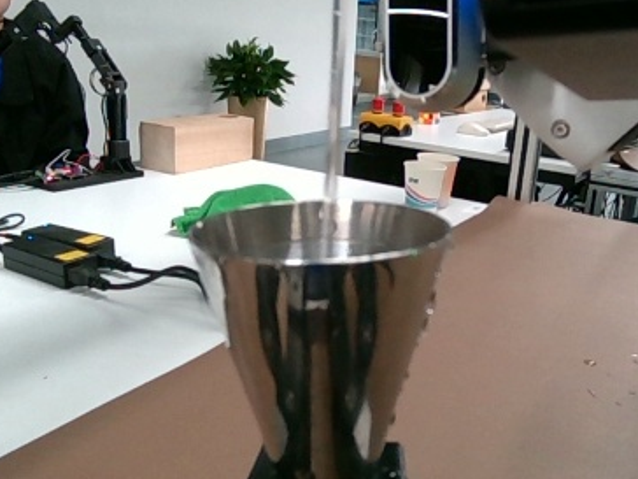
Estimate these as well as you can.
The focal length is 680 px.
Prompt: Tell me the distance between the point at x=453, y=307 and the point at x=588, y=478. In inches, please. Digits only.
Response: 11.6

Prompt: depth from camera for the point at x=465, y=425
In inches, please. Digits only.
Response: 19.7

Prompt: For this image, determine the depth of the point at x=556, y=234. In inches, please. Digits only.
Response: 40.3

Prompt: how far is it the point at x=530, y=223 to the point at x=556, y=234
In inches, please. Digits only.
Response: 2.3

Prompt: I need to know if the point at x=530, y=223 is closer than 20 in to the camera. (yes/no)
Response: no

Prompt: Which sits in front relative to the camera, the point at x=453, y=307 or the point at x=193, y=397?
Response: point at x=193, y=397

